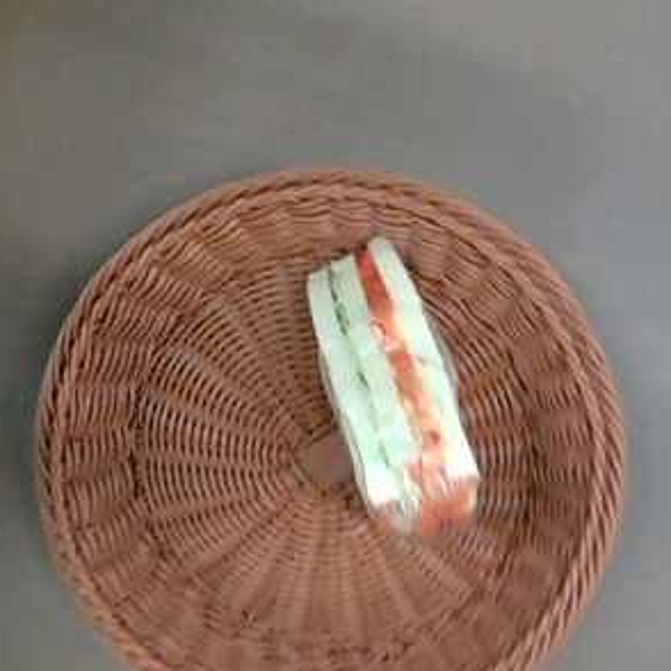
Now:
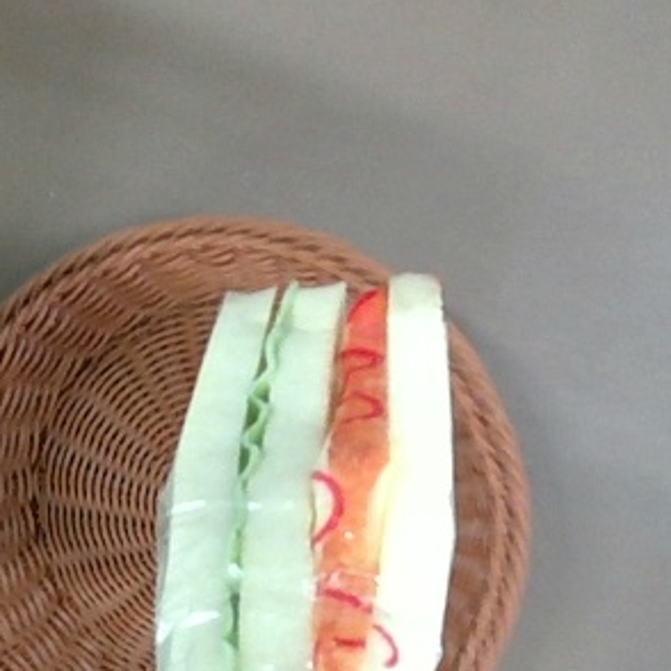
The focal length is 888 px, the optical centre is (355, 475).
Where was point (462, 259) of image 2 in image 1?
[542, 199]
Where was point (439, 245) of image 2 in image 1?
[520, 187]
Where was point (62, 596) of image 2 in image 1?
[164, 549]
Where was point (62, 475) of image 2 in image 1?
[160, 431]
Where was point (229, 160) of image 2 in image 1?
[310, 113]
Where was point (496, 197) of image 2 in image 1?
[574, 137]
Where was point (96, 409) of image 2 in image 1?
[192, 364]
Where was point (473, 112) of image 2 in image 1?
[549, 54]
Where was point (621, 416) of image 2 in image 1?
out of view
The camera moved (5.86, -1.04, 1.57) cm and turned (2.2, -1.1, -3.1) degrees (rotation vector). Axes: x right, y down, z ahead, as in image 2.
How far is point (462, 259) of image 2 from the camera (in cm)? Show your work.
In image 1: (542, 199)
Lens distortion: small
Corrected for the turn = (542, 199) rotated by (-2.2, 1.1, 3.1) degrees = (571, 246)
Shift in x = 571 − 462 = 109 px
Pixels from centre = 571 − 355 = 216 px
Depth = (focal length × move right − pixels from centre × move ahead) / shift = (888 × 5.86 − 216 × 1.57) / 109 = (5203.68 − 339.12) / 109 = 4864.56 / 109 = 44.6 cm
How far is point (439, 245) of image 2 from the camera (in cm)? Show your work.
In image 1: (520, 187)
Lens distortion: small
Corrected for the turn = (520, 187) rotated by (-2.2, 1.1, 3.1) degrees = (550, 233)
Shift in x = 550 − 439 = 111 px
Pixels from centre = 550 − 355 = 195 px
Depth = (focal length × move right − pixels from centre × move ahead) / shift = (888 × 5.86 − 195 × 1.57) / 111 = (5203.68 − 306.15) / 111 = 4897.53 / 111 = 44.1 cm
